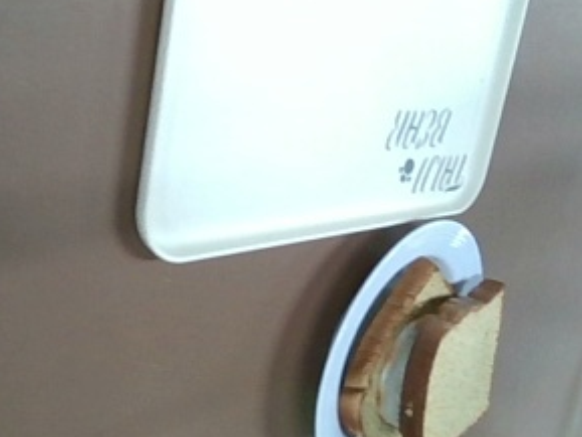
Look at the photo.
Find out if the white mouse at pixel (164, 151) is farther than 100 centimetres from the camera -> There isn't a white mouse in this view.
Point to a plate, then give the depth in cm. -> (331, 409), 56 centimetres
